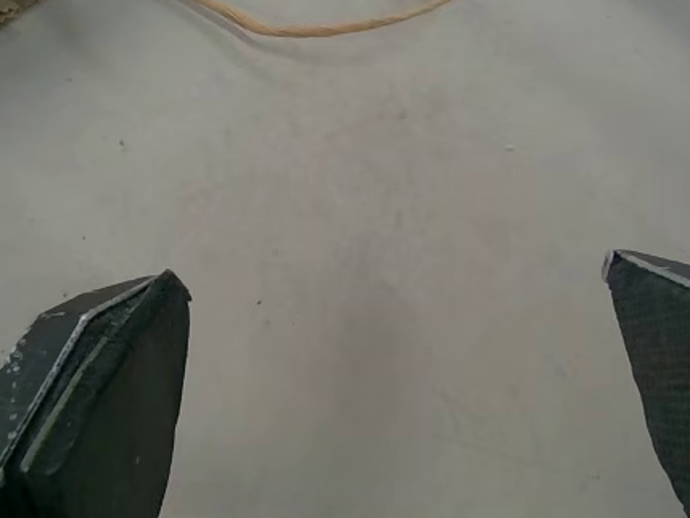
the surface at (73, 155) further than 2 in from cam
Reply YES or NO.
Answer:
YES.
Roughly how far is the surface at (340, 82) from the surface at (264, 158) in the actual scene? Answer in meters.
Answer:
roughly 0.038 m
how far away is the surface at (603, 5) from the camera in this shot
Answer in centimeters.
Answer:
I'd say 24.0 cm.
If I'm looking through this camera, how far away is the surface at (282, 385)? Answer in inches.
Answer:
It's about 5.1 in away.
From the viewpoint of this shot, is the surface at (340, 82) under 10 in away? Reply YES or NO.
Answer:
YES.
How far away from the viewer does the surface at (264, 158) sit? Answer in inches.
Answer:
Looks like 6.2 in.
